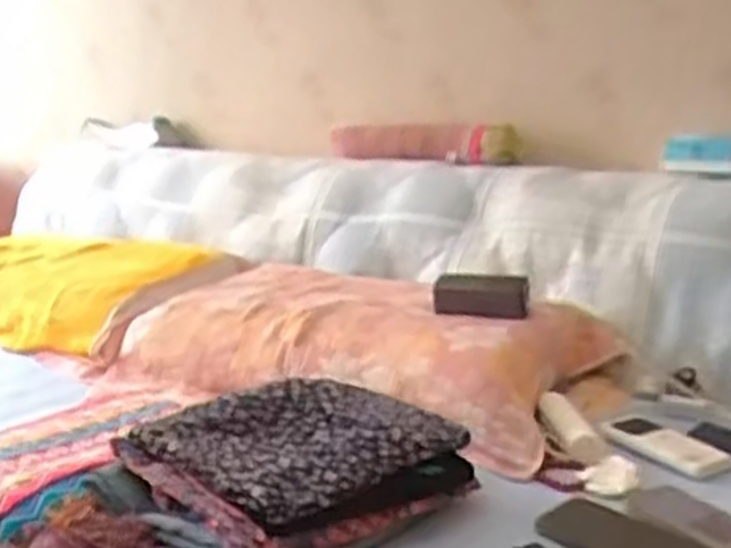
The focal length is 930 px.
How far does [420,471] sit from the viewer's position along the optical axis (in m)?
0.921

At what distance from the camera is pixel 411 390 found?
1153mm

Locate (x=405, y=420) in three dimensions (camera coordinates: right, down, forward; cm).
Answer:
(4.1, 15.2, 96.4)

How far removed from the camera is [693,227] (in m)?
1.335

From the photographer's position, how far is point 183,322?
1.340 m

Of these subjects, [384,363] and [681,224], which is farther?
[681,224]

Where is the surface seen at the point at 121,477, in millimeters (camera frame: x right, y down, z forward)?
(-233, 194, 882)

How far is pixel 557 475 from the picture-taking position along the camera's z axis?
1.064 metres

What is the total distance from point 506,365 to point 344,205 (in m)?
0.549

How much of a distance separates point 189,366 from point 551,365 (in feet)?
1.650

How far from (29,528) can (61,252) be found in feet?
3.016

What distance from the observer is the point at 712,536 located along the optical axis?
0.931 metres

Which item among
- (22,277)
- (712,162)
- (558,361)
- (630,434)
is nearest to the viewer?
(630,434)

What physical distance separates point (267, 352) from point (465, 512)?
1.388 ft

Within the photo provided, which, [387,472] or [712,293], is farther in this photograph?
[712,293]

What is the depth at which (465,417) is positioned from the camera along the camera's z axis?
110.4 cm

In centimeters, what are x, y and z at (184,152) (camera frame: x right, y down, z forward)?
(-37.8, -25.4, 193.7)

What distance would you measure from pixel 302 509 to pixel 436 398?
0.353 meters

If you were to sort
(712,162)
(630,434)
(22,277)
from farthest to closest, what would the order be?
1. (22,277)
2. (712,162)
3. (630,434)

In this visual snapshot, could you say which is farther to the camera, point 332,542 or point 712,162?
point 712,162

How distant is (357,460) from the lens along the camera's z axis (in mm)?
889

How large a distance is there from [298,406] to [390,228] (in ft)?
2.132

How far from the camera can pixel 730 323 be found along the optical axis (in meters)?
1.281
